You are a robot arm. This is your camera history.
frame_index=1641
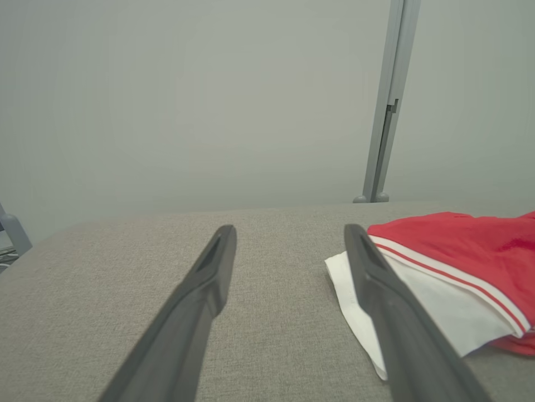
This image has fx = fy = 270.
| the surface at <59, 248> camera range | 39.9 cm |
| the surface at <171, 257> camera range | 34.7 cm |
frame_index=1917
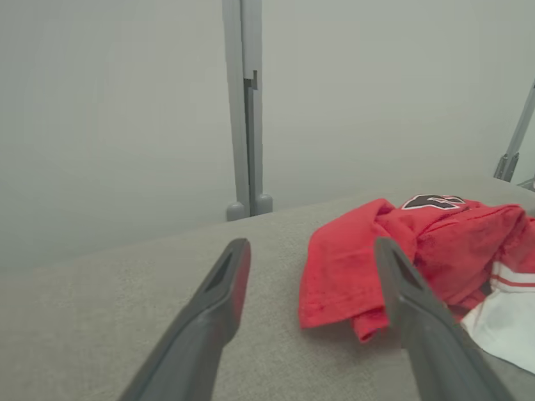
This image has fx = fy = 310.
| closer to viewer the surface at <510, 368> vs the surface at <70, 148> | The surface at <510, 368> |
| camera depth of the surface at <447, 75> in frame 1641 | 64.1 cm |
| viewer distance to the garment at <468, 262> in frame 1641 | 23.1 cm |
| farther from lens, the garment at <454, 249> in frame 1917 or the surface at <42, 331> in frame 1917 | The surface at <42, 331> in frame 1917 |
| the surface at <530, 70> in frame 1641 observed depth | 62.9 cm |
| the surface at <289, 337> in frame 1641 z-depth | 23.5 cm |
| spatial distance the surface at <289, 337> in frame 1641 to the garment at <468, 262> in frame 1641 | 17.9 cm |
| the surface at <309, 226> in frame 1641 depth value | 40.3 cm |
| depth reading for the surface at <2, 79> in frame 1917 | 48.3 cm |
